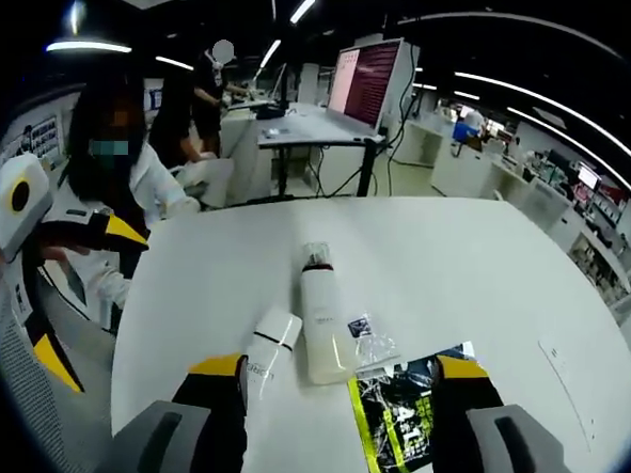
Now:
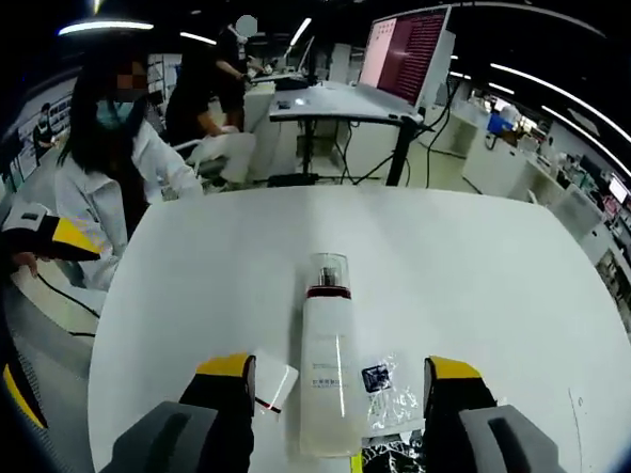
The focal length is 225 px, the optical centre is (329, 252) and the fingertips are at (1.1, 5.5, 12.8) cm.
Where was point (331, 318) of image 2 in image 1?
[322, 285]
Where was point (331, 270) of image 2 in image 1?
[317, 255]
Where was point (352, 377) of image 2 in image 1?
[342, 328]
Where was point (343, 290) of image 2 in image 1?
[328, 266]
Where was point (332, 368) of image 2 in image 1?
[326, 323]
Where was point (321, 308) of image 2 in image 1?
[314, 278]
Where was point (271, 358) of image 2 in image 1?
[277, 309]
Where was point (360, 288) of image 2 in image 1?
[340, 271]
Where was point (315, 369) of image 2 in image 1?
[314, 324]
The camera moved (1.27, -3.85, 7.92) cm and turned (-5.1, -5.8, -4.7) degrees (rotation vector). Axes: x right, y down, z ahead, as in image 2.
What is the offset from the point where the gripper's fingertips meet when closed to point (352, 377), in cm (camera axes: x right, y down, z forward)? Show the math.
Same point in image 1: (342, 328)
Lens distortion: too large to triangulate
Depth by eye ≈ 13.5 cm
Right of the camera ≈ 1.6 cm
Down from the camera ≈ 8.5 cm
Offset = (right, down, depth) − fingertips = (1.6, 8.5, 13.5) − (1.1, 5.5, 12.8) = (0.5, 3.0, 0.7) cm
Between the fingers? no
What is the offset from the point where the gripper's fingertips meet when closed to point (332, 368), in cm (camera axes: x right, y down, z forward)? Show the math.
Same point in image 1: (326, 323)
Lens distortion: too large to triangulate
Depth by eye ≈ 13.5 cm
Right of the camera ≈ 0.2 cm
Down from the camera ≈ 7.8 cm
Offset = (right, down, depth) − fingertips = (0.2, 7.8, 13.5) − (1.1, 5.5, 12.8) = (-0.9, 2.3, 0.7) cm
Between the fingers? no
